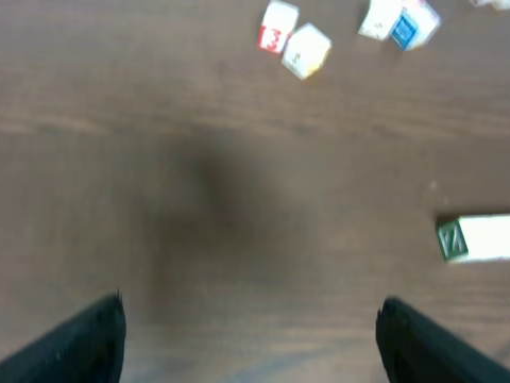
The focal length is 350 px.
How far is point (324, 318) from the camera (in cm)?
25.8
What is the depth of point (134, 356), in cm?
23.0
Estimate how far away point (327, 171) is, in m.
0.309
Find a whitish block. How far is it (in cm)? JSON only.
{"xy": [508, 235], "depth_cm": 27.4}
